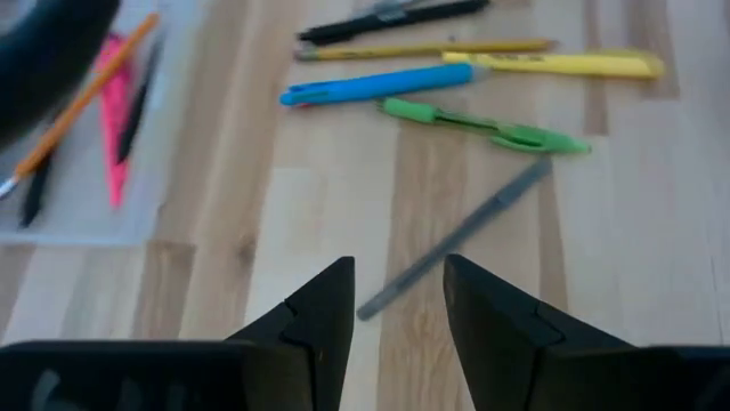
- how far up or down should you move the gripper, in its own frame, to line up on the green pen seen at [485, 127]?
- Up: 2.3 cm.
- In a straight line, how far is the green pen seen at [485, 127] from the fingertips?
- Around 16.5 cm.
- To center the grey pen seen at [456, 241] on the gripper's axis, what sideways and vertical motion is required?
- Right: 4.4 cm, then down: 4.1 cm.
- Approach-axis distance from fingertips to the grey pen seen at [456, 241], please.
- Around 11.1 cm.
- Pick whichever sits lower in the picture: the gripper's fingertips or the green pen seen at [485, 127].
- The gripper's fingertips.
